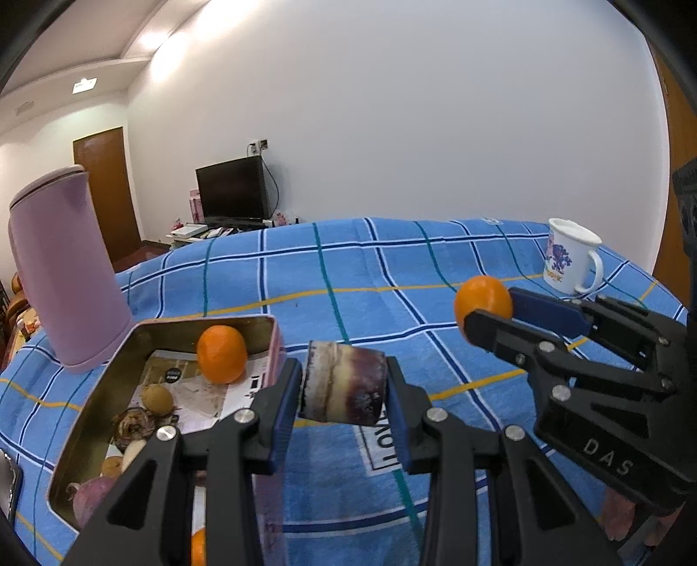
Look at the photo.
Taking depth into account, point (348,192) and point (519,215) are 36.8 inches apart.
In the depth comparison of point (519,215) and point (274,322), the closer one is point (274,322).
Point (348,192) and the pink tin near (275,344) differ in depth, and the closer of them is the pink tin near (275,344).
